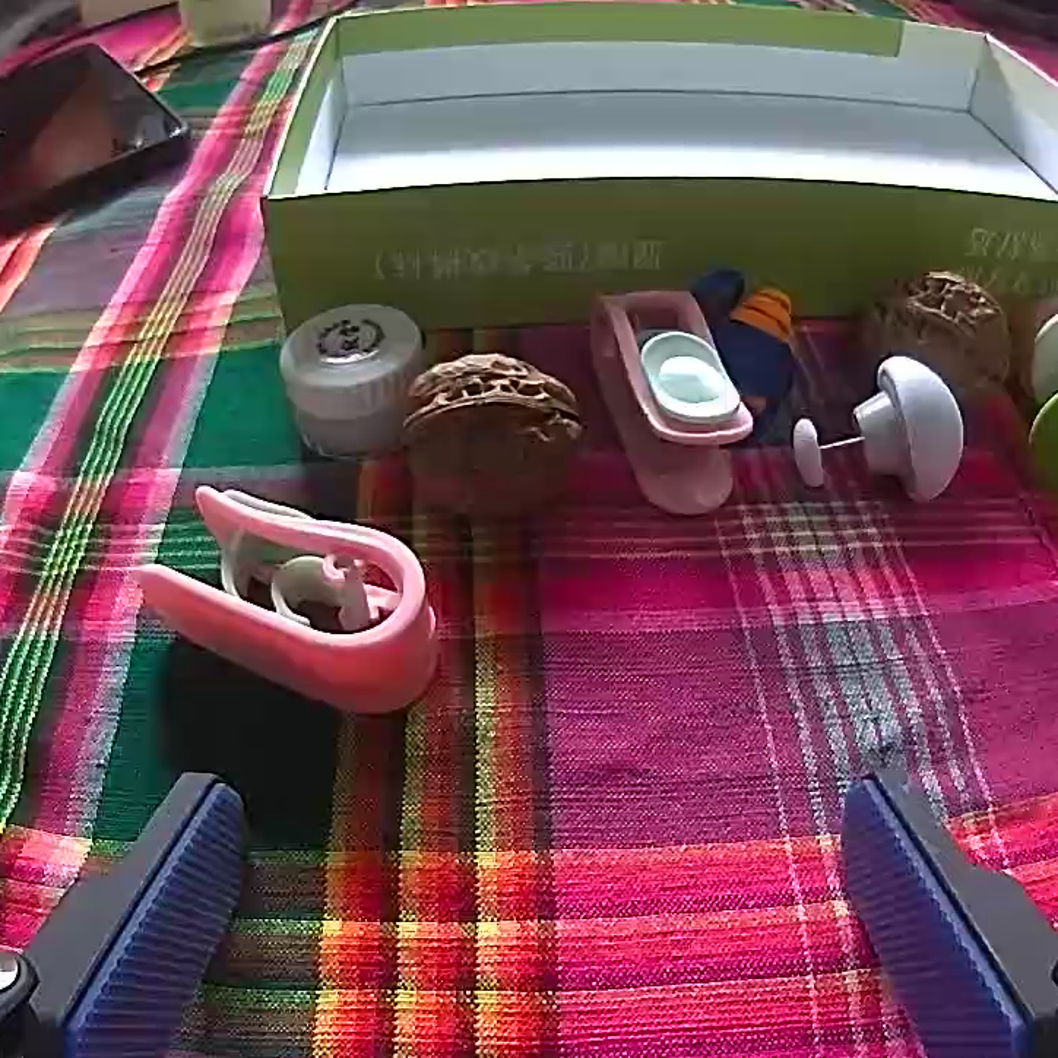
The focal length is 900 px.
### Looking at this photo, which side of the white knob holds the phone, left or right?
left

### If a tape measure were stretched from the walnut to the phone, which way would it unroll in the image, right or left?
left

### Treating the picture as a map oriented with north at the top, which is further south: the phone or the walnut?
the walnut

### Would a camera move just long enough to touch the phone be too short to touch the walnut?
no

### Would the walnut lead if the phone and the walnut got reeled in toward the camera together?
yes

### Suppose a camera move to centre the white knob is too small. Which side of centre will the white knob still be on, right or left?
right

